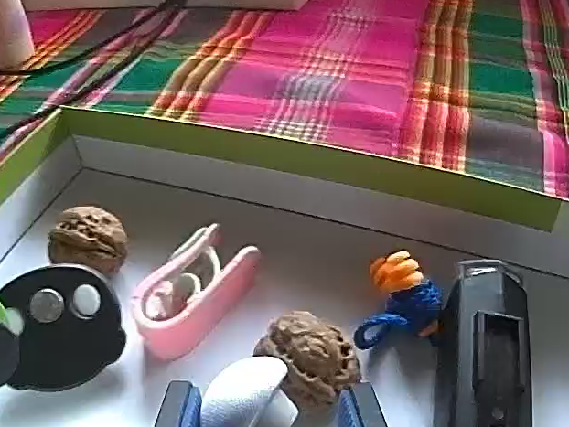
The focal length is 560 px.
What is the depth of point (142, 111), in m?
0.283
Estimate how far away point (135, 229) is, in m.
0.220
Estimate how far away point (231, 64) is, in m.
0.303
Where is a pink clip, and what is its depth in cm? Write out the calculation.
Position in the image: (194, 302)
Endpoints: (166, 262), (221, 318)
Apparent size = √((221 - 166)² + (318 - 262)²) = 78 px
True size ≈ 2.5 cm
Depth = focal length · true size / apparent size = 560 · 2.5 / 78 = 17.9 cm
